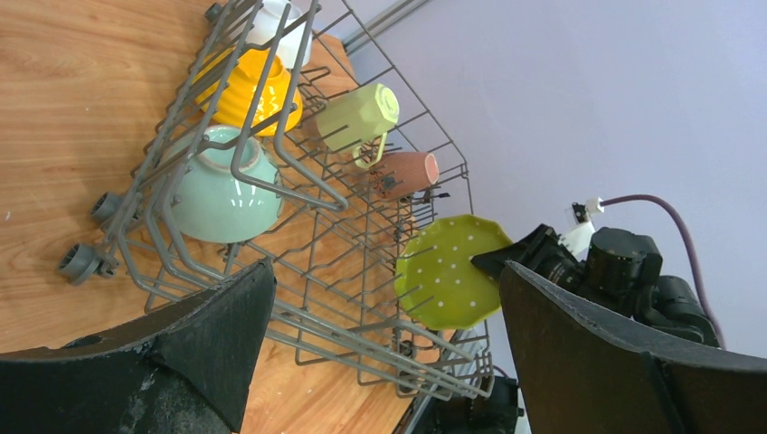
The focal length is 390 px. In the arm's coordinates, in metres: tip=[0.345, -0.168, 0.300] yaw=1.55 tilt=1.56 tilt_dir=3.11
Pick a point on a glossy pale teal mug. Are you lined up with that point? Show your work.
Glossy pale teal mug: at (222, 194)
Where the gripper would land if lowered vertically: (78, 388)
Offset right in the picture ≈ 0.007 m
Offset up in the picture ≈ 0.139 m
Picture right, in the arm's axes = (cos(yaw), sin(yaw)) = (cos(1.55), sin(1.55)) = (0.021, 1.000)
Picture up, in the arm's axes = (-sin(yaw), cos(yaw)) = (-1.000, 0.021)
Move = offset right × picture right + offset up × picture up = 0.007 × (0.021, 1.000) + 0.139 × (-1.000, 0.021) = (-0.139, 0.010) m
New position = tip + move = (0.345, -0.168) + (-0.139, 0.010) = (0.206, -0.158) m
Length of the move = √((-0.139)² + 0.010²) = 0.139 m
Lined up (within 0.02 m)? 0.139 ≥ 0.02, so no
